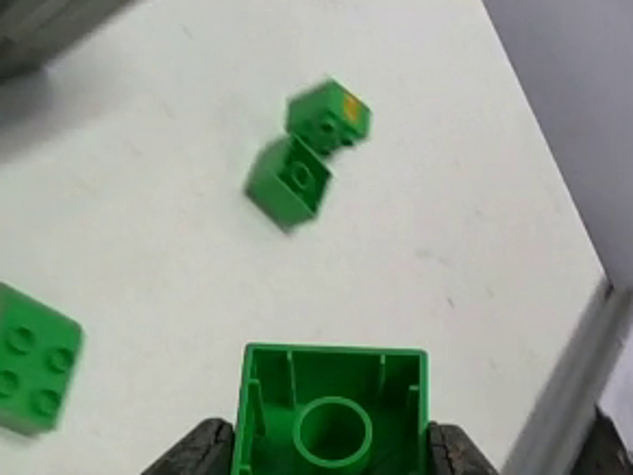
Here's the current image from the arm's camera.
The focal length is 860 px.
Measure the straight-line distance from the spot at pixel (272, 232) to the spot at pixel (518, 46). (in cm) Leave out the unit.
39.5
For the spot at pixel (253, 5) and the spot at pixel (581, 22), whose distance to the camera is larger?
spot at pixel (581, 22)
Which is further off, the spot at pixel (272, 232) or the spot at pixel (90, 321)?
spot at pixel (272, 232)
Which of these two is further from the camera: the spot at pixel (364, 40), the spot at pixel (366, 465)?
spot at pixel (364, 40)
